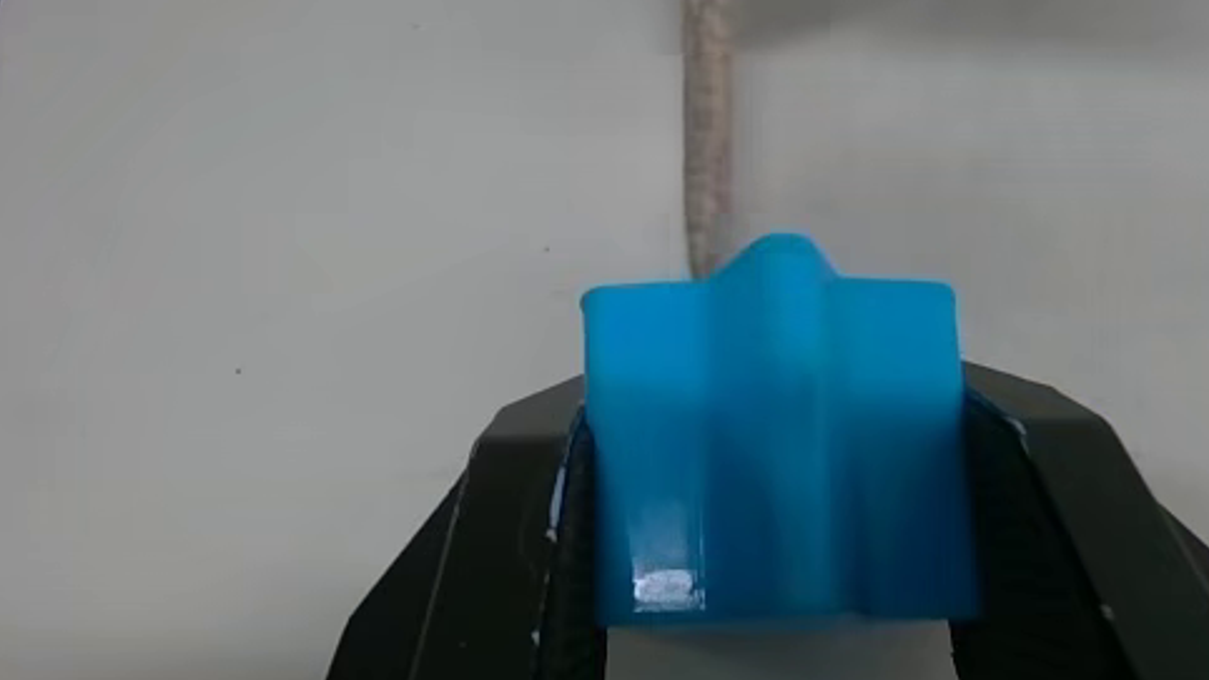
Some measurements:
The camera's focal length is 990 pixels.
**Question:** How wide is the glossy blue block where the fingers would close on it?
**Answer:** roughly 3.0 cm

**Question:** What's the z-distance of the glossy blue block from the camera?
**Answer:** roughly 7.7 cm

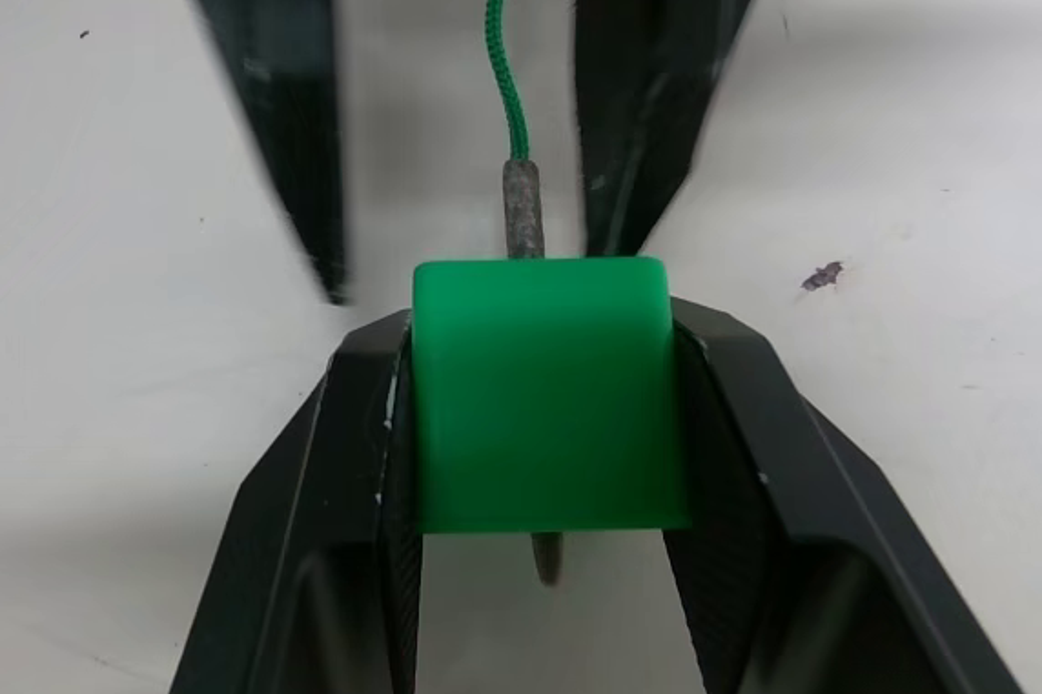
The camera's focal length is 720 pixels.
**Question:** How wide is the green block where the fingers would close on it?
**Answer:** roughly 2.7 cm

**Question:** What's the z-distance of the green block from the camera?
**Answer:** roughly 7.7 cm

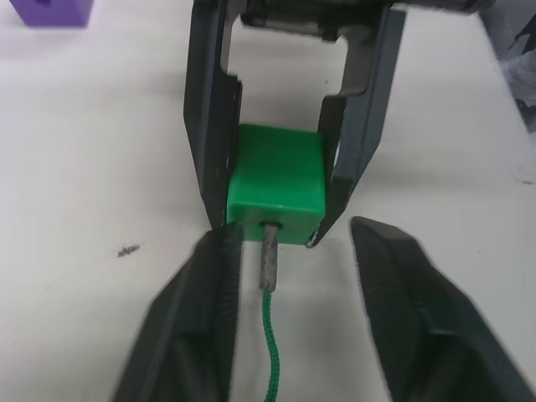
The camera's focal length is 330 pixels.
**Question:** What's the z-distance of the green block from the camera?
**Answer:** roughly 9.5 cm

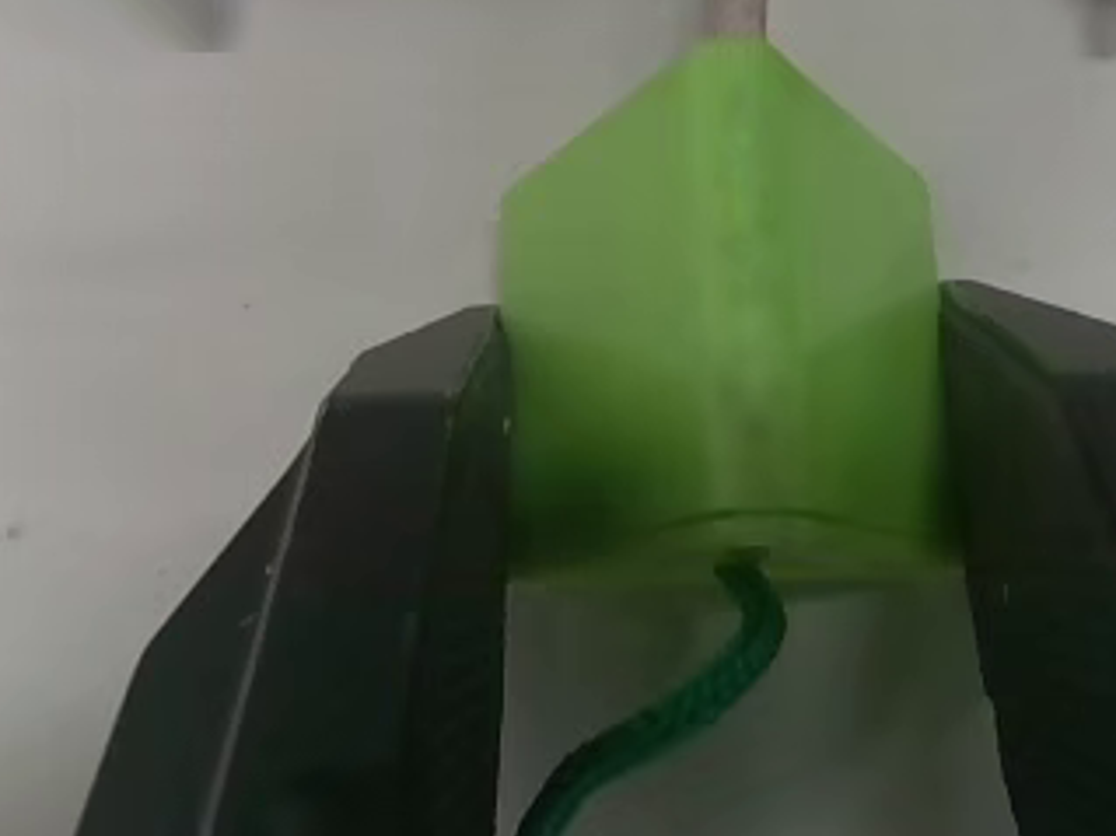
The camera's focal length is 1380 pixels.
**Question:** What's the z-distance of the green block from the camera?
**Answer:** roughly 8.4 cm

